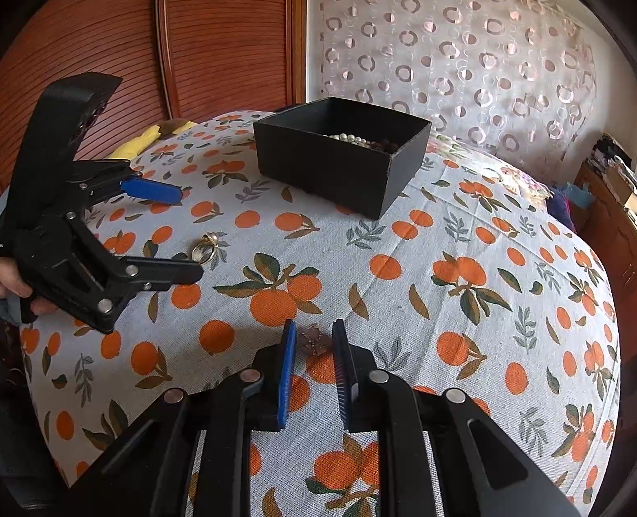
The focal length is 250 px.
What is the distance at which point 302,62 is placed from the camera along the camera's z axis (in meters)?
1.733

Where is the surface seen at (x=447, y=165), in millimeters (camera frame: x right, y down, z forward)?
(158, -115, 264)

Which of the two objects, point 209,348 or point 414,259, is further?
point 414,259

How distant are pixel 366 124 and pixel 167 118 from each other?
85.2 centimetres

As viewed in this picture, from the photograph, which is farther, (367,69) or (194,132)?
(367,69)

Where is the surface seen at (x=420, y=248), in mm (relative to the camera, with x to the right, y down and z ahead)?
(74, -7, 171)

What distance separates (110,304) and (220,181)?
0.573 ft

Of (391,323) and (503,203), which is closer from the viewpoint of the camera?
(391,323)

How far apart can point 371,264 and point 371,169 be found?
64 mm

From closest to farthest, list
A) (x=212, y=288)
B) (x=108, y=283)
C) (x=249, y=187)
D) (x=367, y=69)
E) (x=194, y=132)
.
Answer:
(x=108, y=283)
(x=212, y=288)
(x=249, y=187)
(x=194, y=132)
(x=367, y=69)

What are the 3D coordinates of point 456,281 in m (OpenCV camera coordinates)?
(0.094, 0.015, 0.152)

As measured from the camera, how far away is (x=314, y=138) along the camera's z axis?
16.9 centimetres

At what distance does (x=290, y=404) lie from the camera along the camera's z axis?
0.103 meters

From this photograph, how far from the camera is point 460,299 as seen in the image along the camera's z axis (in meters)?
0.143

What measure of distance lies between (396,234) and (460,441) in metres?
0.152

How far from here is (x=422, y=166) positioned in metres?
0.258

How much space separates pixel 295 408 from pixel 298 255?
0.096 m

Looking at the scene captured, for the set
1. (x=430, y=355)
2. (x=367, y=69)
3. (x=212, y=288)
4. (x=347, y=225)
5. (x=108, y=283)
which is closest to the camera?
(x=108, y=283)

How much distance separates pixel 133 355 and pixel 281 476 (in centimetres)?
10.8

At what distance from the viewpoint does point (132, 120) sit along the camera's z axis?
1.916 ft

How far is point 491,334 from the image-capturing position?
4.91 inches

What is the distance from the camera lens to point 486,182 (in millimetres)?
245

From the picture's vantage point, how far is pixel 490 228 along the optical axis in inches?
7.51
